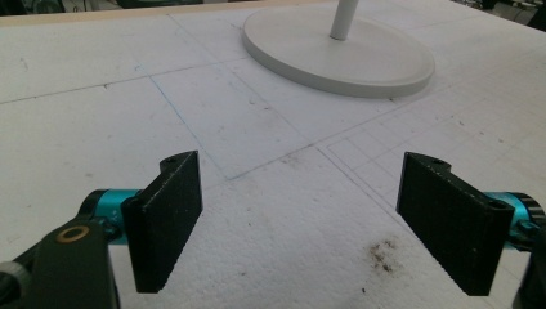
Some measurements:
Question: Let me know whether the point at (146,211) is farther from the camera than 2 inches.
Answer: Yes.

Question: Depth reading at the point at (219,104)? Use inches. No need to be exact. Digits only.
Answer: 8

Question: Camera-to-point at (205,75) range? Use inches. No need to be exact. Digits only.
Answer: 9

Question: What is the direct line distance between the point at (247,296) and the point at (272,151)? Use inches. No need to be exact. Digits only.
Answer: 4

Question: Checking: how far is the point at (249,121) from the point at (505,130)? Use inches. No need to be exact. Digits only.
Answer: 9

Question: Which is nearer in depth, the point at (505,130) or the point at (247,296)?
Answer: point at (247,296)

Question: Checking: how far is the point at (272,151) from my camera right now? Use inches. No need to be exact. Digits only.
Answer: 7

